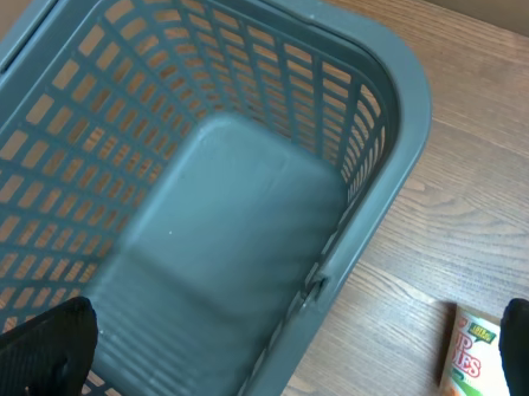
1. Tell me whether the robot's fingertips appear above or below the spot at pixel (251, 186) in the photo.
below
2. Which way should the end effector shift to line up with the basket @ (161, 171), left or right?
left
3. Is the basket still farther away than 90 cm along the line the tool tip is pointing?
no
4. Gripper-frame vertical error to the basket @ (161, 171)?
down by 13.6 cm
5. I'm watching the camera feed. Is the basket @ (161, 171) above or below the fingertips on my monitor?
above
